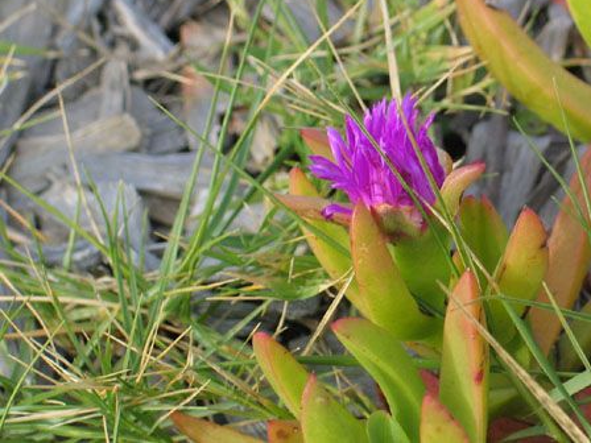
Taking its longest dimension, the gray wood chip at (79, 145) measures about 6 centimeters.
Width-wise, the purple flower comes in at 4 centimeters.
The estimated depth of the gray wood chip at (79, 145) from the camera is 76 centimeters.
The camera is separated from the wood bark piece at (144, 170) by 75 centimeters.
